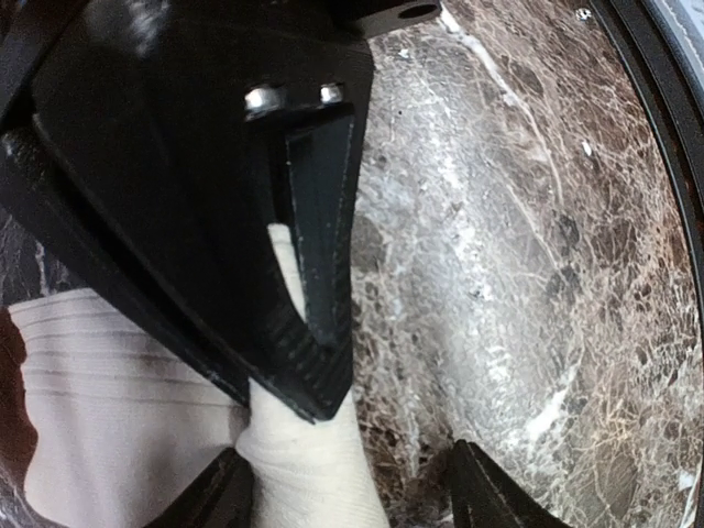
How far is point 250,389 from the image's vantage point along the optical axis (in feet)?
0.24

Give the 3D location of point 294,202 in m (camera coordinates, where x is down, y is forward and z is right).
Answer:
(-0.013, 0.075, -0.010)

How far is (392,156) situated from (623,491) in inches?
5.73

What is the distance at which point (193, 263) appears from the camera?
1.71 inches

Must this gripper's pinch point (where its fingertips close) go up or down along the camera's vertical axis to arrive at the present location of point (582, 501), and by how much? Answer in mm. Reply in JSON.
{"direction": "down", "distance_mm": 27}

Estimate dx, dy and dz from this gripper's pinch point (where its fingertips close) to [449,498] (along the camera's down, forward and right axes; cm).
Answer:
(1.6, 0.3, 3.0)

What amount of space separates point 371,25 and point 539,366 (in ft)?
0.33

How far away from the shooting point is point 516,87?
110 millimetres

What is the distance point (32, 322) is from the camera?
98 millimetres

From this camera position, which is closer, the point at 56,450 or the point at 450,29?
the point at 56,450

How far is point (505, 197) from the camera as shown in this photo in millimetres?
106

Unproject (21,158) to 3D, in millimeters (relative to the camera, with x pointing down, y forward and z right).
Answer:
(-14, 35, -42)

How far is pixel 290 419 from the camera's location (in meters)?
0.07

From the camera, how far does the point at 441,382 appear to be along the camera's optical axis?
0.10 metres

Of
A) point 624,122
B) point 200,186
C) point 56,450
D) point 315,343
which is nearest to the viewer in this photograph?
point 200,186

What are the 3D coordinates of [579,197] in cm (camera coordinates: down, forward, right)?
(-2.2, 10.6, 7.8)

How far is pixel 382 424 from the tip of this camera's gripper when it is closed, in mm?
15

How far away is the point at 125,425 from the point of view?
0.302 ft

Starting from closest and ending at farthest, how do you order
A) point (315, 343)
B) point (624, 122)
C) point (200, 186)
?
point (200, 186) → point (315, 343) → point (624, 122)

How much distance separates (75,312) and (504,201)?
0.14 meters

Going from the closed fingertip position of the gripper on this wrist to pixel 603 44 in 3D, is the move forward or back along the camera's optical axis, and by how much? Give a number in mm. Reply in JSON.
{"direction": "forward", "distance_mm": 22}

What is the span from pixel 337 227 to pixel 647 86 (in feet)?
0.50

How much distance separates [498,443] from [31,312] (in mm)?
159

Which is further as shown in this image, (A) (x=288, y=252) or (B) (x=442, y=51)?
(B) (x=442, y=51)

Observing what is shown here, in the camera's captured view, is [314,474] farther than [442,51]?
No

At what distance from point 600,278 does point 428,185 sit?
2.56 inches

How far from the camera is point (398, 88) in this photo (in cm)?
10.9
